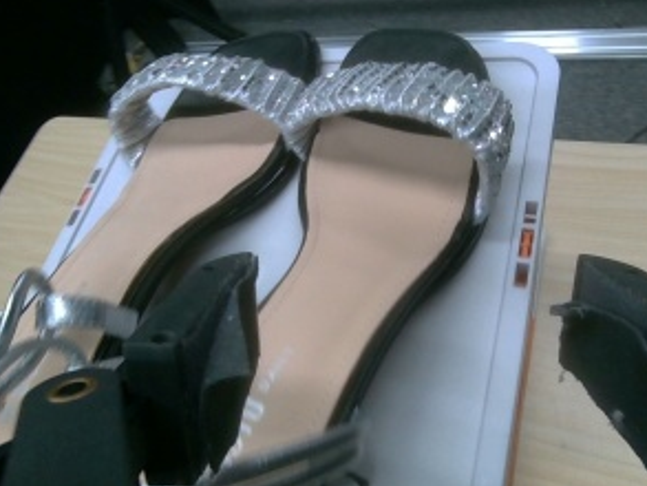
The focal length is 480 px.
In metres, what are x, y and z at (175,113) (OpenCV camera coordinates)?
(-0.075, -0.066, 0.255)

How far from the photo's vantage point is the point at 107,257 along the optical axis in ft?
0.68

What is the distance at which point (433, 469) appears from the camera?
156 millimetres

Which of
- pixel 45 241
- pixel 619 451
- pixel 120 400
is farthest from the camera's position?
pixel 45 241

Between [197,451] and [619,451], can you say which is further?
[619,451]

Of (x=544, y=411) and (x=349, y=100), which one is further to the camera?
(x=544, y=411)

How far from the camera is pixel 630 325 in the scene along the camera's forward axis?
0.244 ft

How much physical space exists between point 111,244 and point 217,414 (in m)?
0.16

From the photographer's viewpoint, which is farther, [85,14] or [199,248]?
[85,14]

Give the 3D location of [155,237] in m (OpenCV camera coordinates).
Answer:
(-0.070, -0.002, 0.209)

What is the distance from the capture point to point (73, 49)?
1425 mm

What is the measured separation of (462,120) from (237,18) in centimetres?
158.9

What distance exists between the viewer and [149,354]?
0.07m

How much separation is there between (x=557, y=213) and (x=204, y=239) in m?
0.26

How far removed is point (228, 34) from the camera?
1565mm

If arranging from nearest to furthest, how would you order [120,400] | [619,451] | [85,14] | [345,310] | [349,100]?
[120,400] → [345,310] → [349,100] → [619,451] → [85,14]

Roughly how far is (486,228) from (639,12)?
134.2cm

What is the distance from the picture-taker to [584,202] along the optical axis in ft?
1.12

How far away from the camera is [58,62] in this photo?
1.39 m

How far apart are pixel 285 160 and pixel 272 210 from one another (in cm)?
2.5

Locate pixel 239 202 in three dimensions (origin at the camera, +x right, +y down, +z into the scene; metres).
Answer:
(-0.037, -0.018, 0.220)

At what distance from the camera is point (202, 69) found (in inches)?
9.10

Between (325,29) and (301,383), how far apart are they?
4.761 feet
